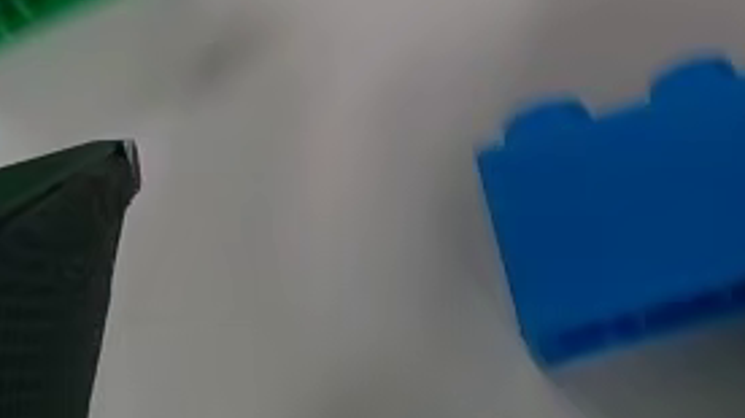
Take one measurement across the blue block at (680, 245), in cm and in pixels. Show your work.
Physical size ~ 2.3 cm
Edge pixels: (642, 104), (701, 322)
Size in pixels = sqrt((701 - 642)**2 + (322 - 104)**2) = 226 px
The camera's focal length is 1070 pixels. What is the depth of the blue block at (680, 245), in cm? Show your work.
Depth = focal length * physical size / size in pixels = 1070 * 2.3 / 226 = 10.9 cm
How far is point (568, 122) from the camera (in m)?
0.12
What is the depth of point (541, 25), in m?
0.14
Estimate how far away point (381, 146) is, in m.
0.13
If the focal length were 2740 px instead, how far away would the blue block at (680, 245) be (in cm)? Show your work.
Depth = focal length * physical size / size in pixels = 2740 * 2.3 / 226 = 27.9 cm
